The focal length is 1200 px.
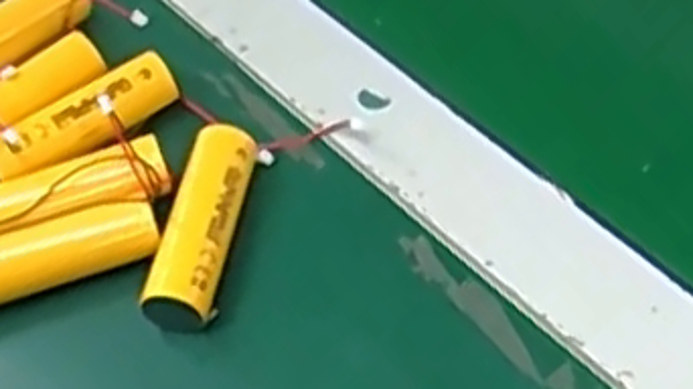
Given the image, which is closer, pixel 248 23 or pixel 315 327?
pixel 315 327

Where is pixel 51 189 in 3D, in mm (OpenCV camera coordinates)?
(-100, -2, 408)

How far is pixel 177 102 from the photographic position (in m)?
0.447

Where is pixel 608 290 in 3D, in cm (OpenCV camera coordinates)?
(8.5, 3.1, 38.7)

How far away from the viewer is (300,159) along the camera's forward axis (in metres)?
0.429

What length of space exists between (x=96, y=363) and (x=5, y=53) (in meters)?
0.124

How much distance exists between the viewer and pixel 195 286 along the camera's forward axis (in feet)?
1.253

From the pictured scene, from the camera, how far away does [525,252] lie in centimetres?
40.0

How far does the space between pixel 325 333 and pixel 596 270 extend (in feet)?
0.301

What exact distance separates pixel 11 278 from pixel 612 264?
0.197m

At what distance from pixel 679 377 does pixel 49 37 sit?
261mm

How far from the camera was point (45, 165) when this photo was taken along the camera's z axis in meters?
0.422

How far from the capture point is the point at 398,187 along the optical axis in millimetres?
419

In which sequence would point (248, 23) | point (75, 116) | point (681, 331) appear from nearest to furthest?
point (681, 331)
point (75, 116)
point (248, 23)

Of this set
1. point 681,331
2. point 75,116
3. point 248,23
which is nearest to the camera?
point 681,331

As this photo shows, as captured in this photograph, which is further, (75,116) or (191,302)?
(75,116)

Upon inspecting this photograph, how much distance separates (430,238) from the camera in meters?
0.407

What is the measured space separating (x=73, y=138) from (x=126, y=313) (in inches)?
2.59

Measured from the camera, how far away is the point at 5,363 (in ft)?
1.333

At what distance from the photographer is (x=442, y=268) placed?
0.398m

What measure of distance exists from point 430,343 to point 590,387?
0.052 metres

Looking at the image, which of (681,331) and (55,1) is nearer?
(681,331)

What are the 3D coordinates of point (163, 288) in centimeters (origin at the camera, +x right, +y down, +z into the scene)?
(-5.8, 3.0, 37.8)
